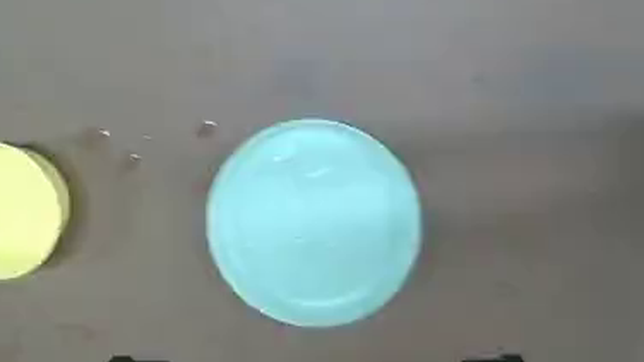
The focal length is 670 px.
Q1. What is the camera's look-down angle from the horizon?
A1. 79°.

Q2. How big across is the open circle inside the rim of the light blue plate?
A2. 17 centimeters.

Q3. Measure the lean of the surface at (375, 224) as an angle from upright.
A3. 85°.

